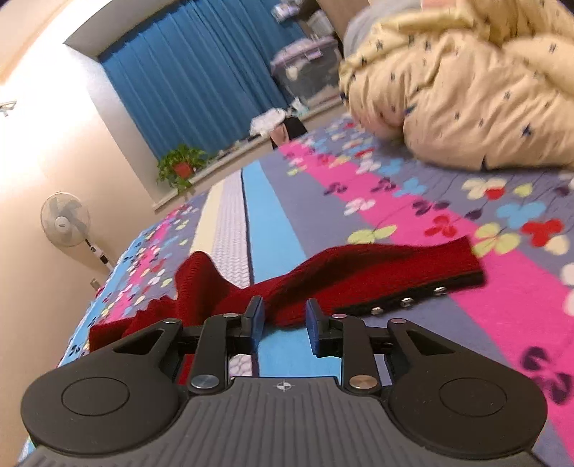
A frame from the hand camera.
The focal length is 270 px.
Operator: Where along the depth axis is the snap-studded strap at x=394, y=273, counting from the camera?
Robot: It's about 281 millimeters away.
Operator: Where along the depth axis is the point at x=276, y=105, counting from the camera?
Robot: It's about 2231 millimeters away.
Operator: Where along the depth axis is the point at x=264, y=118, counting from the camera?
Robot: It's about 1906 millimeters away.
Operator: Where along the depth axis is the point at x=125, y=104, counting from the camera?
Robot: It's about 2021 millimeters away.
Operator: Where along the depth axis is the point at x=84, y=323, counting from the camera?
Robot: It's about 732 millimeters away.
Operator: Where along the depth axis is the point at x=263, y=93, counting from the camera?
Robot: It's about 2168 millimeters away.
